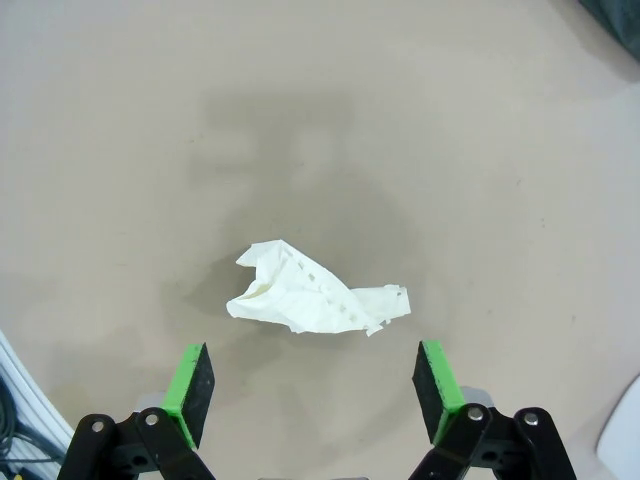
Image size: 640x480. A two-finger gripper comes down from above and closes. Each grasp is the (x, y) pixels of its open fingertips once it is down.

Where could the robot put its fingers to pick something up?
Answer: [[303, 337], [330, 248]]

